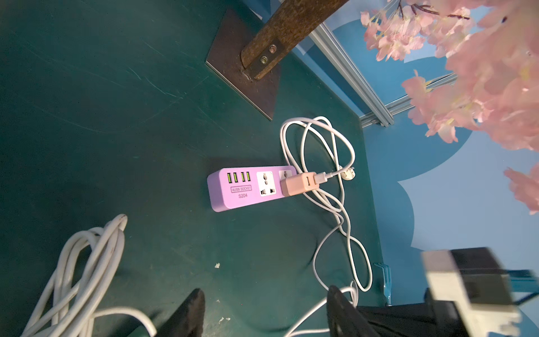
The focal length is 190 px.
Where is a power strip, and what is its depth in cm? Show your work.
Position in the image: (247, 188)
Edges: (249, 167), (257, 203)
Size in the image = √((257 − 249)² + (203 − 167)²) = 37 px
Real size ≈ 4.7 cm
Depth = focal length × real size ÷ size in the image = 190 × 4.7 ÷ 37 = 24.1 cm
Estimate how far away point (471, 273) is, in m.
0.148
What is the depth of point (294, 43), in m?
0.279
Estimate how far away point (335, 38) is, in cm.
42.0
